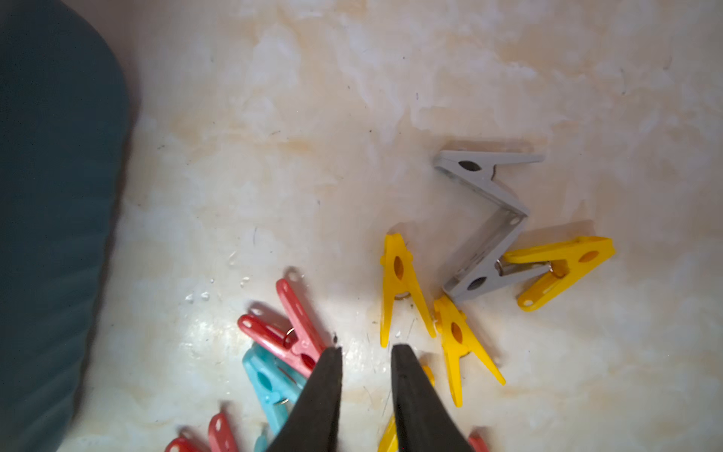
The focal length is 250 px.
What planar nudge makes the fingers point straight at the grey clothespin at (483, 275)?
right 58 mm, then up 6 mm
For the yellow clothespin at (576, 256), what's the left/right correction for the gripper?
right 108 mm
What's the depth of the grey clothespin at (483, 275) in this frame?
133 mm
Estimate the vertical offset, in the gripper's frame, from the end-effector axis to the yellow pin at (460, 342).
down 26 mm
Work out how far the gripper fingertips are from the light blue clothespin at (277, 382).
66 mm
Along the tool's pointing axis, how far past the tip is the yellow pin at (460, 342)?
34 mm
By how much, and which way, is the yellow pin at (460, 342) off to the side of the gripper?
right 48 mm
